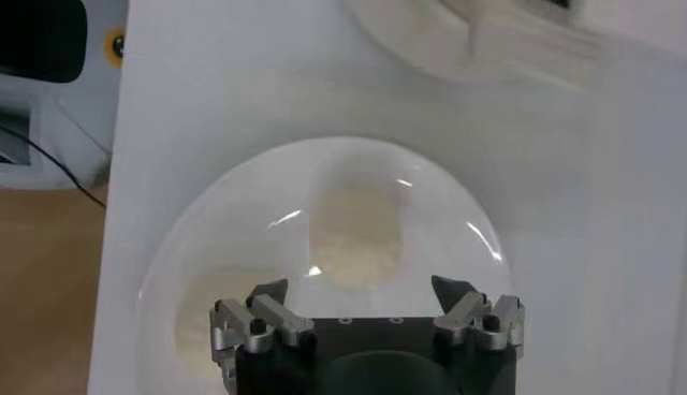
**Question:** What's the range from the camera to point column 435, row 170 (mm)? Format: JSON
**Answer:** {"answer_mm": 294}

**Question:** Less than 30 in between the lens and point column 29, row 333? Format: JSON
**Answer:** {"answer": false}

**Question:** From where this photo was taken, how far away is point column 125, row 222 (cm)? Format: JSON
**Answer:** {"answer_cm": 26.6}

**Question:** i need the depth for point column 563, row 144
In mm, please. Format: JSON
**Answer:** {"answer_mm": 351}

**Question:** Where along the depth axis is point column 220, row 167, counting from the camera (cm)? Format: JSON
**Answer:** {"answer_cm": 28.1}

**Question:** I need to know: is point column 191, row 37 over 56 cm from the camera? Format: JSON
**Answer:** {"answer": false}

